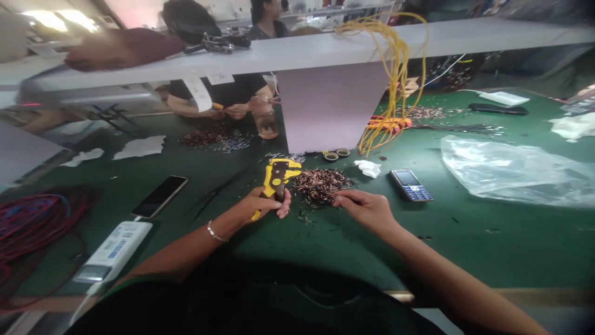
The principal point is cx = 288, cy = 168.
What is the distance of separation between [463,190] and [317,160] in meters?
0.40

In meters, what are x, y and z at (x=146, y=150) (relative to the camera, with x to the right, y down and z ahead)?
(-0.595, -0.101, 0.616)

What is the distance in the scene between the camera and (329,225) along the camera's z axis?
0.35m

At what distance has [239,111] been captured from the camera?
0.65 meters

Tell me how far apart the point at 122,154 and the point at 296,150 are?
0.71m

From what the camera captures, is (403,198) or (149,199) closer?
(403,198)

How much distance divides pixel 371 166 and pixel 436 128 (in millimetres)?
401

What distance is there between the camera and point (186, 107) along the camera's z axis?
0.76 metres

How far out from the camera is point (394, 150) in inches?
20.27

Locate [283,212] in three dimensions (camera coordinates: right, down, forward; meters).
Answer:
(-0.012, 0.119, 0.308)

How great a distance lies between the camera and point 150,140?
678 millimetres

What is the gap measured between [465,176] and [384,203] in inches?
14.96

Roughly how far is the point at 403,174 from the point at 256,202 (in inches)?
16.53

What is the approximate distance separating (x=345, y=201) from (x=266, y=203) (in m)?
0.15

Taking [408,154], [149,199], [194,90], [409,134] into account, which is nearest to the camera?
[194,90]

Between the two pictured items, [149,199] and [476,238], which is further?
[149,199]

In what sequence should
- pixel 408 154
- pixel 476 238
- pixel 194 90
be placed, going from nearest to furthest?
pixel 194 90 < pixel 476 238 < pixel 408 154

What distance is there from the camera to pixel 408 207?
1.233 feet

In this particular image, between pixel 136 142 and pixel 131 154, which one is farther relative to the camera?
pixel 136 142

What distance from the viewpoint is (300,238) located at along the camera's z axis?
0.34m

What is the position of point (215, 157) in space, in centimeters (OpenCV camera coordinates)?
(-27.7, -6.2, 55.9)

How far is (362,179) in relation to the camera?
43.9cm

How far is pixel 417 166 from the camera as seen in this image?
46.4 cm
